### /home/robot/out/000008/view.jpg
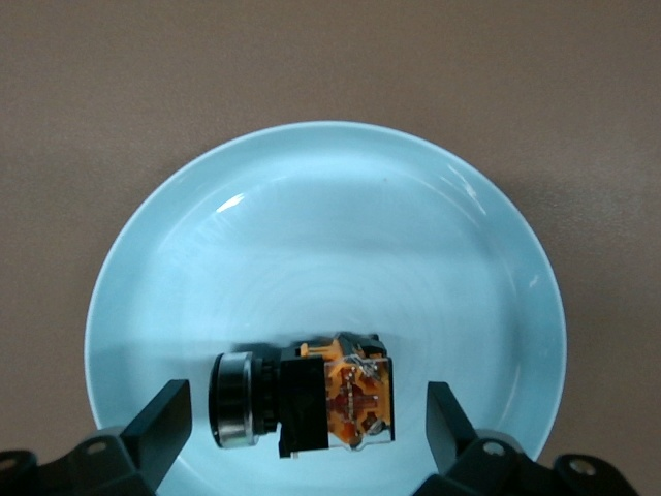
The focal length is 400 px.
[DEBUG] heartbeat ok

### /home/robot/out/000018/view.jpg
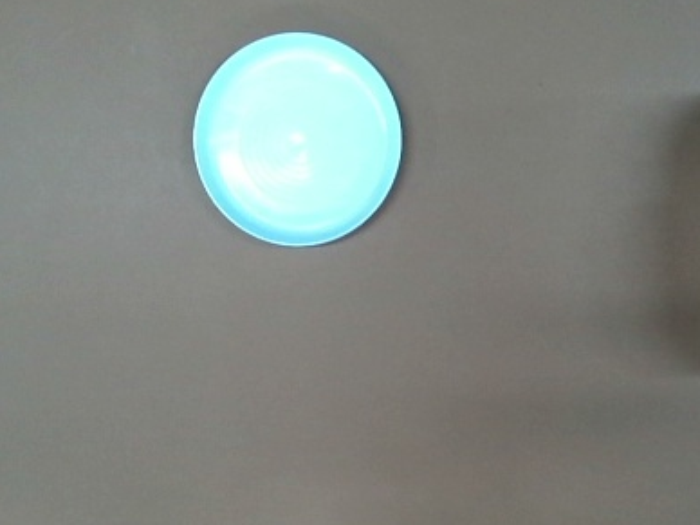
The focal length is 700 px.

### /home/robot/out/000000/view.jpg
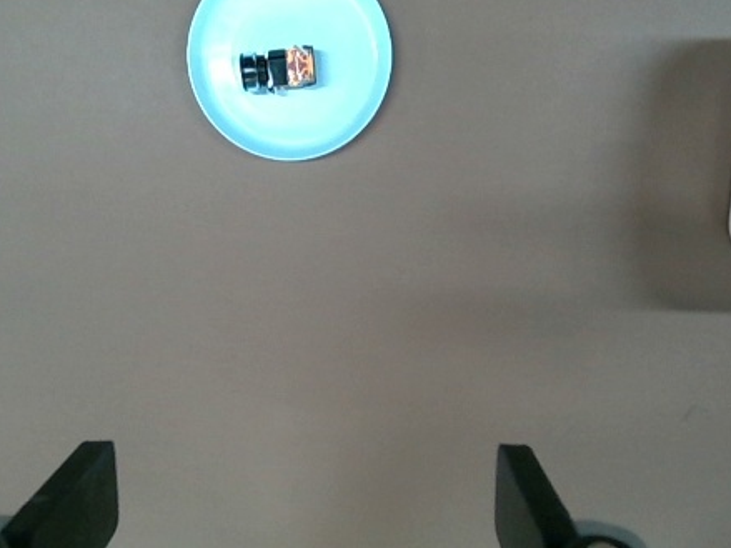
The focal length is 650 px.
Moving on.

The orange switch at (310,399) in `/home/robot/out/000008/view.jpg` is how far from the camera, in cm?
15
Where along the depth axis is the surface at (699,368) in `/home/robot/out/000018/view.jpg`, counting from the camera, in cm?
64
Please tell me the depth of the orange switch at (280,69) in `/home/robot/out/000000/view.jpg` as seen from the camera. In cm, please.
57
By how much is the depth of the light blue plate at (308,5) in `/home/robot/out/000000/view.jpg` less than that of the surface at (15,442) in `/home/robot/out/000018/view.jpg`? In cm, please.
11
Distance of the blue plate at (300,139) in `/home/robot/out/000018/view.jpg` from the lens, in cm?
64
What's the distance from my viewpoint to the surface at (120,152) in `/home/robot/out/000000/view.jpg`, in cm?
60
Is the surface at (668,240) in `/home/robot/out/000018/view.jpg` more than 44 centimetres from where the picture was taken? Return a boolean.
true
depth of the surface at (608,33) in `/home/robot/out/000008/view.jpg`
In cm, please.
16
